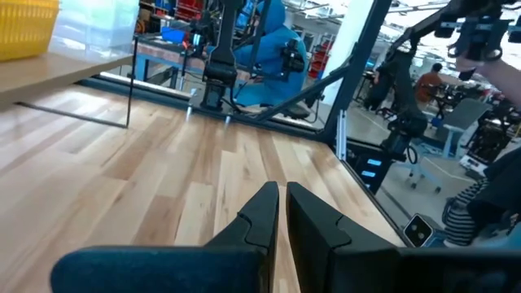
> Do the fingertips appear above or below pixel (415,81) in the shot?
below
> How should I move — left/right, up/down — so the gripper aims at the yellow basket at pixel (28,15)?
left: 25.6 cm, then up: 9.3 cm
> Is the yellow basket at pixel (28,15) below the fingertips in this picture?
no
